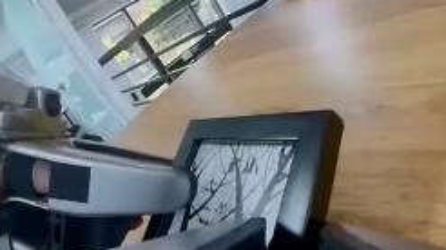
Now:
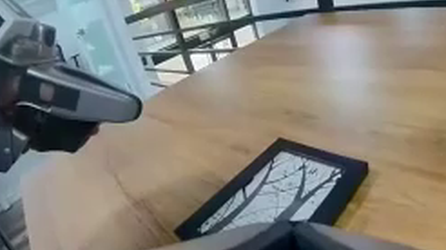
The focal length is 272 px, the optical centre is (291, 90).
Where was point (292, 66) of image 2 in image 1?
[268, 52]
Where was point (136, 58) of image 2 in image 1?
[122, 97]
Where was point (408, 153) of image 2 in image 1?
[438, 126]
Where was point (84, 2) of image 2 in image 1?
[57, 57]
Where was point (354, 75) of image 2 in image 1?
[333, 42]
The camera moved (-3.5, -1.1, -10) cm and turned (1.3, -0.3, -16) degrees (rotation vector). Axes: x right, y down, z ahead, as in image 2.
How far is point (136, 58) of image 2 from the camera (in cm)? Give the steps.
Same point in image 1: (122, 97)
Lens distortion: too large to triangulate
Depth ≈ 239.4 cm
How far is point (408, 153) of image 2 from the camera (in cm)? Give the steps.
Same point in image 1: (438, 126)
Lens distortion: too large to triangulate
Depth ≈ 26.0 cm
